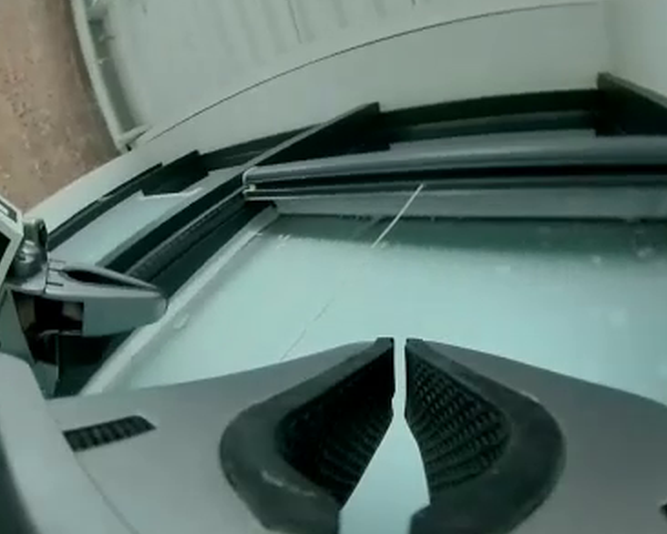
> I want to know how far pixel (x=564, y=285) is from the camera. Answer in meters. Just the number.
0.230
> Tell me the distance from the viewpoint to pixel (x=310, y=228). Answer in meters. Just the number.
0.536
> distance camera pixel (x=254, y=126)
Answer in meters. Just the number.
1.547
